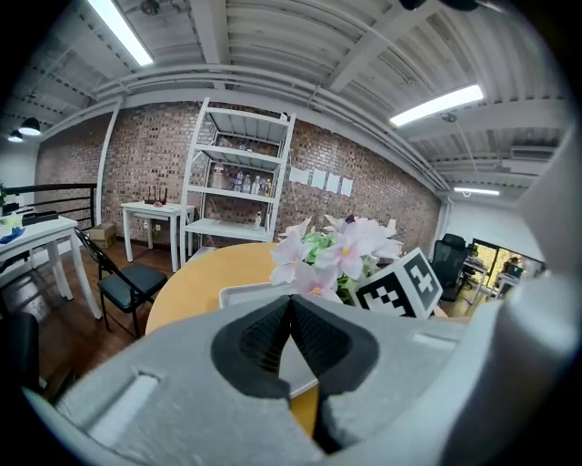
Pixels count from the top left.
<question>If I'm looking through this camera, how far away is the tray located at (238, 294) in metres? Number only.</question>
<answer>0.31</answer>
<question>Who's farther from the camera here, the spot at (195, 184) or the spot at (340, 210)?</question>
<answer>spot at (340, 210)</answer>
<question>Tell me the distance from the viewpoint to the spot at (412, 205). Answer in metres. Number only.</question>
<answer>2.84</answer>
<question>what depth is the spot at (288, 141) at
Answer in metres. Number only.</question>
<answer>1.27</answer>
